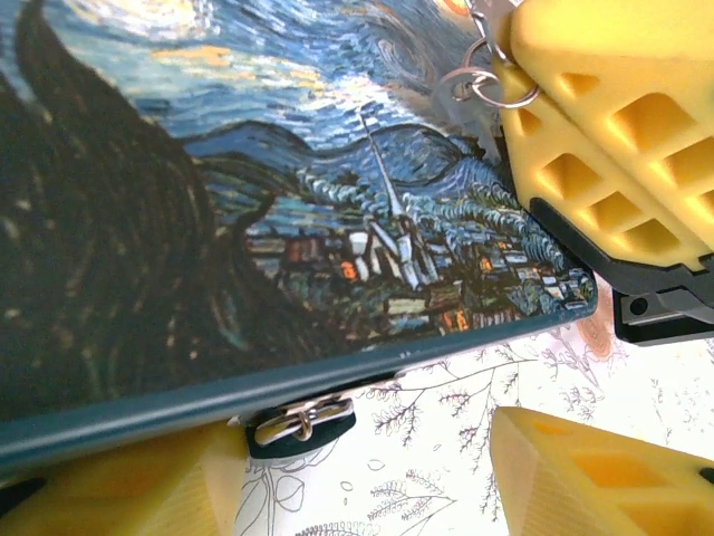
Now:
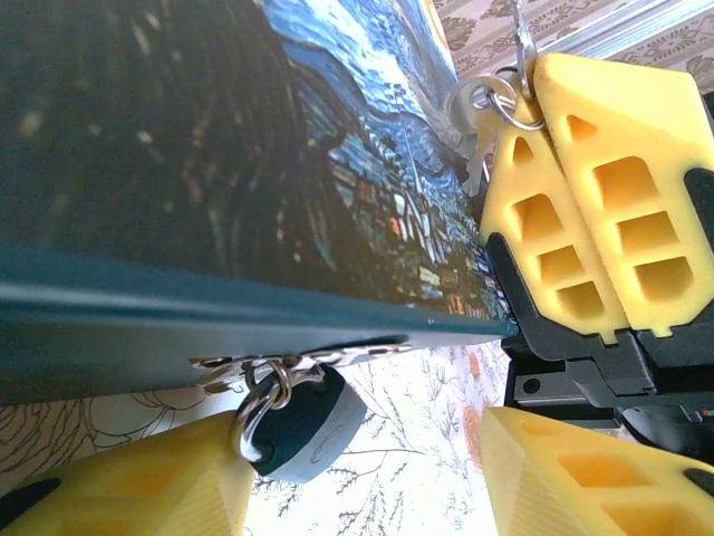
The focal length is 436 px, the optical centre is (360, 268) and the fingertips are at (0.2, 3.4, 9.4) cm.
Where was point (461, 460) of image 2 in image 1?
[579, 355]
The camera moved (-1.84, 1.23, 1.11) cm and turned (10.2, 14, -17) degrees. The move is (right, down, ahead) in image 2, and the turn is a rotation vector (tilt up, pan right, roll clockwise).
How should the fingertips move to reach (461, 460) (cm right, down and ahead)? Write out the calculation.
Match in image 1: (579, 355)
Lens distortion: small
Corrected for the turn = (579, 355) rotated by (-10.2, -14, 17) degrees = (424, 473)
Shift in x = 424 - 461 = -37 px
Pixels from centre = 424 - 360 = 64 px
Depth = (focal length * move right - pixels from centre * move ahead) / shift = (436 * (-1.84) - 64 * 1.11) / (-37) = (-802.24 - 71.04) / (-37) = -873.28 / (-37) = 23.6 cm
Right of the camera = (x - centre x) * depth / focal length = (461 - 360) * 23.6 / 436 = 5.5 cm
Down from the camera = (y - centre y) * depth / focal length = (460 - 268) * 23.6 / 436 = 10.4 cm
From the fingertips = (right, down, depth) - fingertips = (5.5, 10.4, 23.6) - (0.2, 3.4, 9.4) = (5.3, 7.0, 14.2) cm
Would the fingertips close on that exact spot? no
